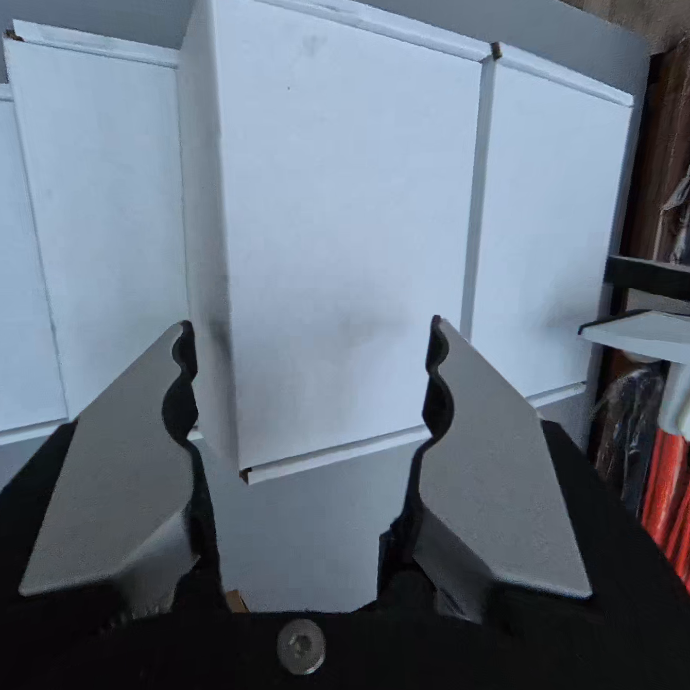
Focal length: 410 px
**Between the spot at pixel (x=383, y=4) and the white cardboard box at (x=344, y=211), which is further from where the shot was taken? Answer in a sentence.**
Comparing how far the white cardboard box at (x=344, y=211) and the spot at pixel (x=383, y=4) are from the camera, the farther is the spot at pixel (x=383, y=4).

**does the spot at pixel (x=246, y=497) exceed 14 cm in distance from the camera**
yes

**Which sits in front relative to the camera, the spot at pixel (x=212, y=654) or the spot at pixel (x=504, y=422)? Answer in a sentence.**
Between the spot at pixel (x=212, y=654) and the spot at pixel (x=504, y=422), the lens is nearest to the spot at pixel (x=212, y=654).

